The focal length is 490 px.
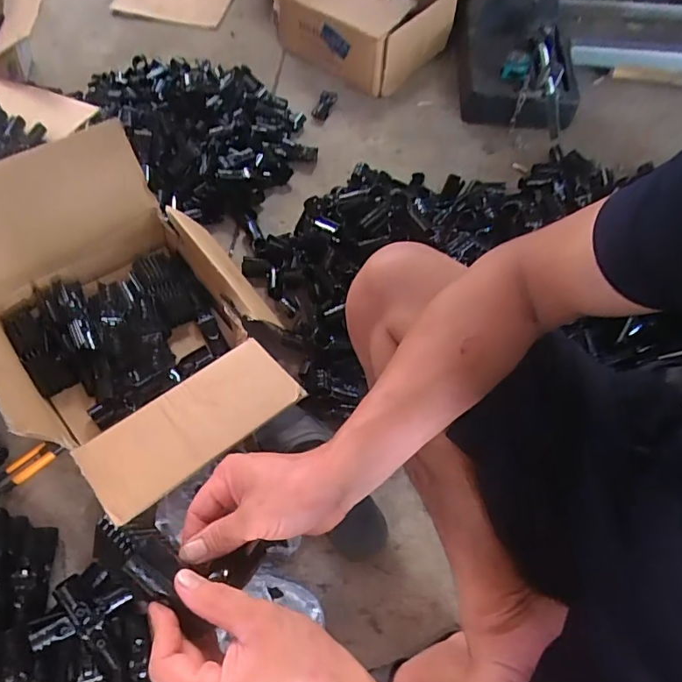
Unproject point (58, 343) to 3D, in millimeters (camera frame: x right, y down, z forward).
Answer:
(-438, 5, 733)

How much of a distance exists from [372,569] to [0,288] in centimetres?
72.3

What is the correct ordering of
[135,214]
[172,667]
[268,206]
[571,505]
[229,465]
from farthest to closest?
[268,206] → [135,214] → [571,505] → [229,465] → [172,667]

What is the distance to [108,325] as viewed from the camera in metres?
0.773

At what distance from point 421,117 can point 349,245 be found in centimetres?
67.1

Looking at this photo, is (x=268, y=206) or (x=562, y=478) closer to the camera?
(x=562, y=478)

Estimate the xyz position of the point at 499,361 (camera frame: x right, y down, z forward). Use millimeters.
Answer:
(134, 20, 429)

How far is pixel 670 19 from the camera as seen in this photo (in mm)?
1716

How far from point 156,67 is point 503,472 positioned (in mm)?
1238

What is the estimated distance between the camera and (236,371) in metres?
0.709

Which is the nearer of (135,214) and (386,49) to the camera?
(135,214)

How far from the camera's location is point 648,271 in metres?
0.359

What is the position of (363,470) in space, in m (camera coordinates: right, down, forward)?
(0.017, 0.101, 0.372)

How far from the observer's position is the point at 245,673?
0.915 feet

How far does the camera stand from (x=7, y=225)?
713mm

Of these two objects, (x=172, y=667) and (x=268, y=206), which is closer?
(x=172, y=667)

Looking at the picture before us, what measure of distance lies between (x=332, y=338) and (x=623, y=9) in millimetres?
1637

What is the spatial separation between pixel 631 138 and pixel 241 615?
143.5 centimetres

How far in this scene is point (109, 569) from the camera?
2.116 ft

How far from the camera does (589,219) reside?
0.415 m

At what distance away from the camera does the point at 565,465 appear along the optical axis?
581 mm

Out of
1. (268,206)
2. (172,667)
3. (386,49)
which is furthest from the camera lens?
(386,49)

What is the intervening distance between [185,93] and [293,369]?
746 mm
